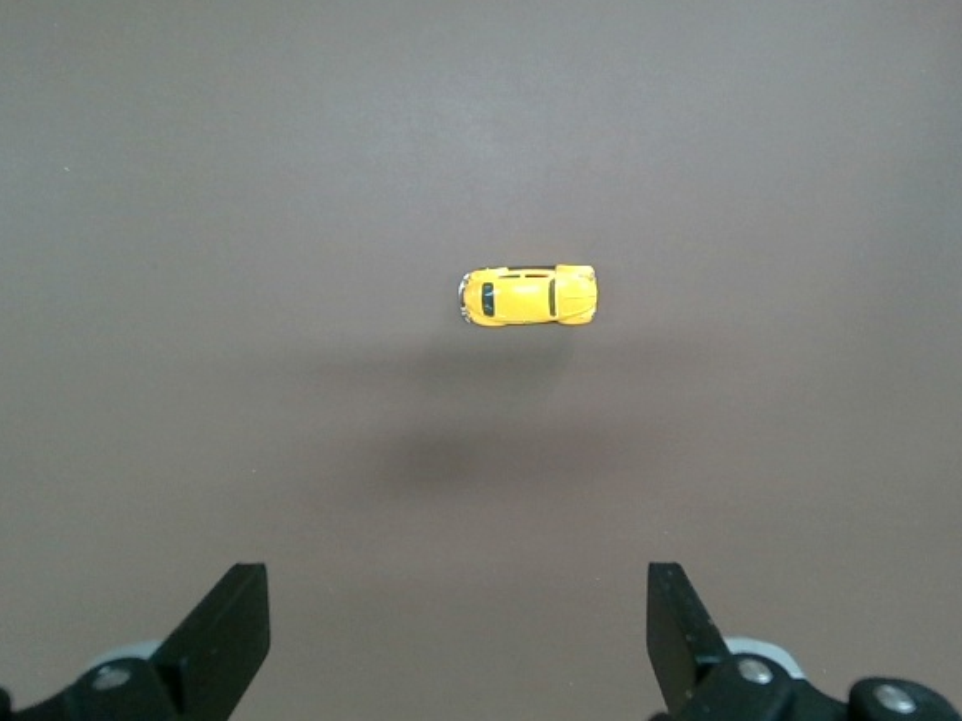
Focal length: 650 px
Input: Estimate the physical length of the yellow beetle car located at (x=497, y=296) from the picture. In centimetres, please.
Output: 10.8
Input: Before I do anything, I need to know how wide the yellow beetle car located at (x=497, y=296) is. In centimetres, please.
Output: 4.3
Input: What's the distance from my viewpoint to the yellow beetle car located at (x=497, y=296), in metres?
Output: 0.493
